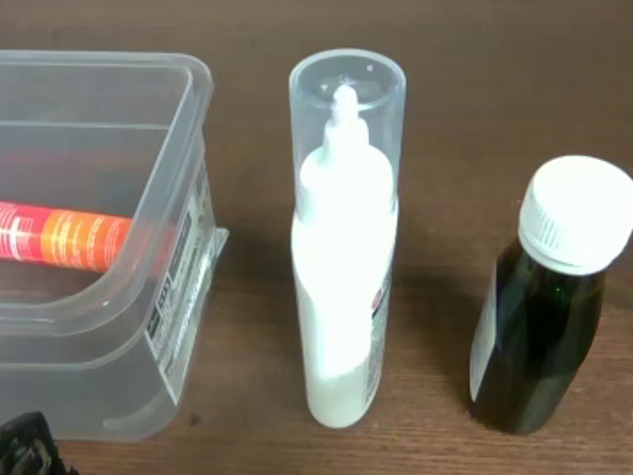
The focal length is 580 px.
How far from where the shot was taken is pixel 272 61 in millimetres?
422

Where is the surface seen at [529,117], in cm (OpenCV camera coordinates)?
(13.7, -7.7, 36.5)

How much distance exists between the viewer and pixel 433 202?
31.4 cm

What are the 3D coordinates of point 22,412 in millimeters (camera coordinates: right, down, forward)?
(-106, 63, 209)

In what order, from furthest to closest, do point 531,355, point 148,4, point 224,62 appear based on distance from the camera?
point 148,4
point 224,62
point 531,355

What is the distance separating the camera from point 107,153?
10.60 inches

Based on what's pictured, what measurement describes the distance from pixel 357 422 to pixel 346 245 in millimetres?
103

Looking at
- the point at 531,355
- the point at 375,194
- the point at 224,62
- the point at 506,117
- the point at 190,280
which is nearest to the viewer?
the point at 375,194

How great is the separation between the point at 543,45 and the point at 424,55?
91 mm

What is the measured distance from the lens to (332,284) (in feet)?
0.542

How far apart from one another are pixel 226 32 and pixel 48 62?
9.35 inches

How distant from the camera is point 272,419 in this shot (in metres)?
0.233

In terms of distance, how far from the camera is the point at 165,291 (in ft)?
0.671

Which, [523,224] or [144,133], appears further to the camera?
[144,133]

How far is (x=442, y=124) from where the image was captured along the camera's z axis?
36.2cm

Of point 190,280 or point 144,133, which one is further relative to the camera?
point 144,133

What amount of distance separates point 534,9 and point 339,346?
1.300ft

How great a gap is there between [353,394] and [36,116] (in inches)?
7.22

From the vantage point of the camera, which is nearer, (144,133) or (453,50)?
(144,133)

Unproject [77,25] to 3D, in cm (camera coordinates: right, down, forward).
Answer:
(-19.5, -17.3, 47.1)

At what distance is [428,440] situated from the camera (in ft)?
0.736

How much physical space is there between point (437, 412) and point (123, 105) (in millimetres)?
184

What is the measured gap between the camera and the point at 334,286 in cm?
16.5
